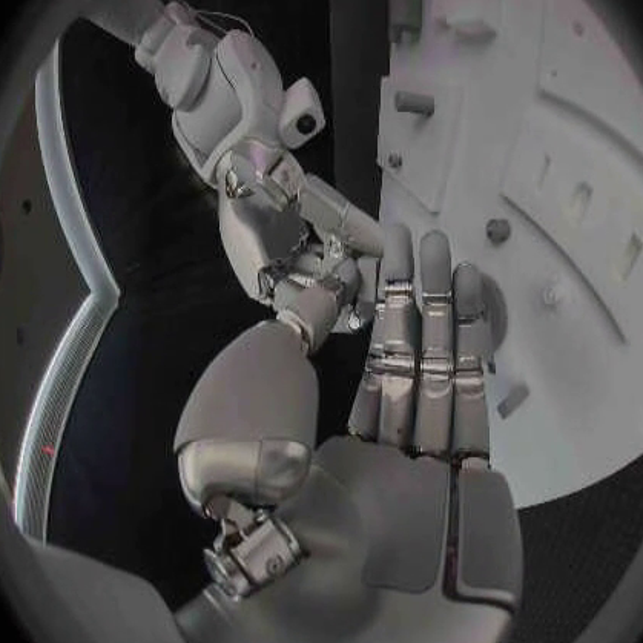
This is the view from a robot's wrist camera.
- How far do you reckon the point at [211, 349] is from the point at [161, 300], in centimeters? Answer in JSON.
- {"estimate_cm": 73.1}
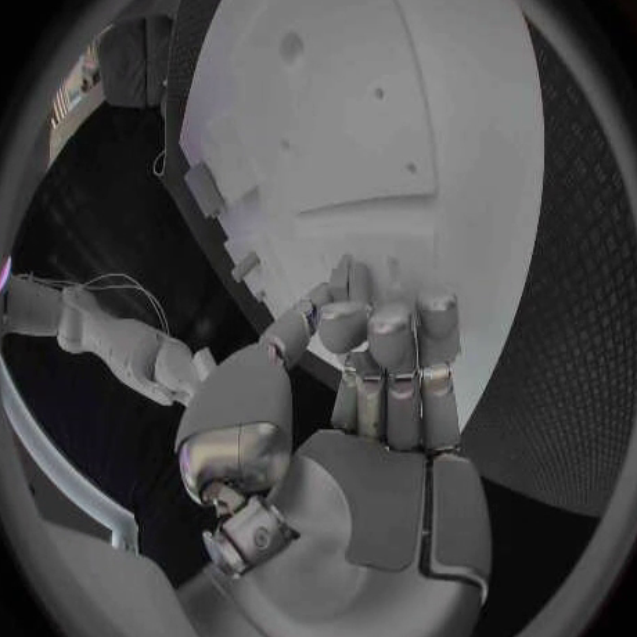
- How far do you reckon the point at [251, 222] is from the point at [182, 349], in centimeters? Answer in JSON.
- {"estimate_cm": 32.0}
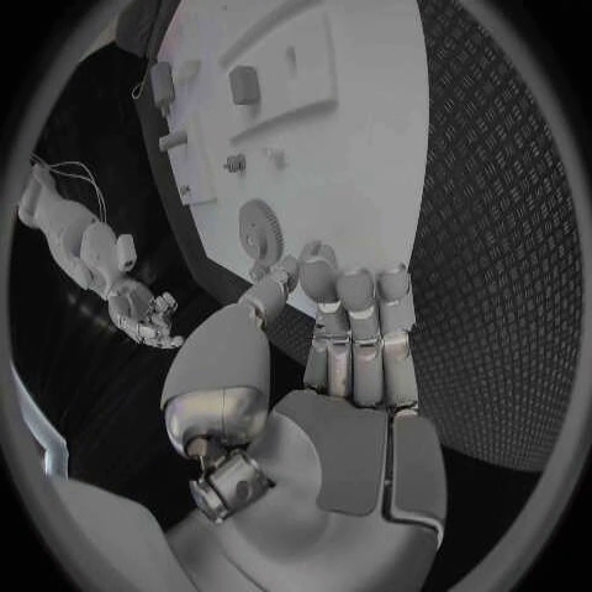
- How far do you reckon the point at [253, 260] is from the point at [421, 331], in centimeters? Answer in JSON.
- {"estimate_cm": 20.5}
